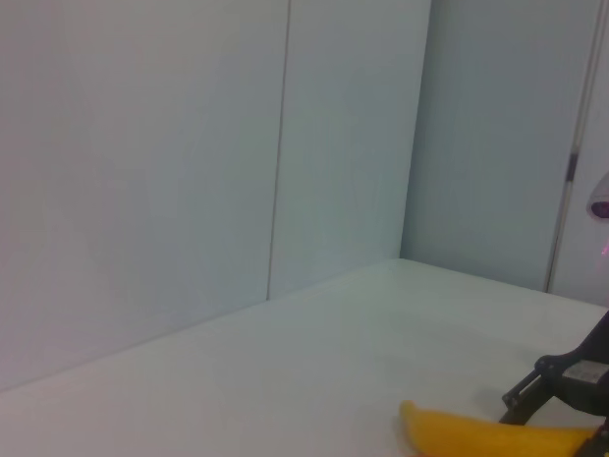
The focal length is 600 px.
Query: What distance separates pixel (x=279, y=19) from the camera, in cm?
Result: Looks like 72.0 centimetres.
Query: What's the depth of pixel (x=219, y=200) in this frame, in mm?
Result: It's about 692 millimetres away.
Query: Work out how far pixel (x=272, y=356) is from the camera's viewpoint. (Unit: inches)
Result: I'd say 25.0 inches.
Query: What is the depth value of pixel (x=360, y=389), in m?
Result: Around 0.577 metres.
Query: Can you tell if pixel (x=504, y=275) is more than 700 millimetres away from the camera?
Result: Yes
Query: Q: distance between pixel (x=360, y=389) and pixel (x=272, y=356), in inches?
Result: 4.2 inches or so.
